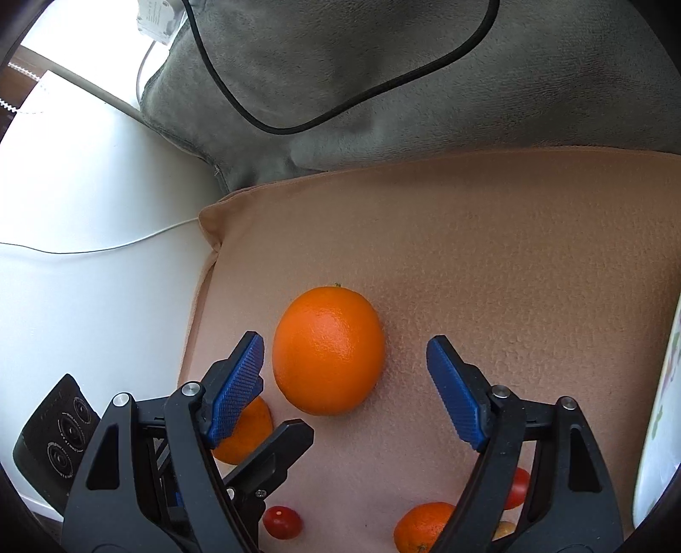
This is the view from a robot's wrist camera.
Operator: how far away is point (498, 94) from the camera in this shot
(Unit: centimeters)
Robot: It's roughly 8.6 centimeters from the lens.
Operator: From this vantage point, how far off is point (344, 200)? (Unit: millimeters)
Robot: Somewhere near 210 millimeters.
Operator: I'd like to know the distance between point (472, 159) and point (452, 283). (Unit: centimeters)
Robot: Close to 8.4 centimeters.
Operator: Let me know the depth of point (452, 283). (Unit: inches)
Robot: Approximately 5.5 inches.
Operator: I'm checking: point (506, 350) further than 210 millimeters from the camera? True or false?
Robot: False
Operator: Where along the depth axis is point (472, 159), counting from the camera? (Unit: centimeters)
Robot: I'd estimate 14.6 centimeters.
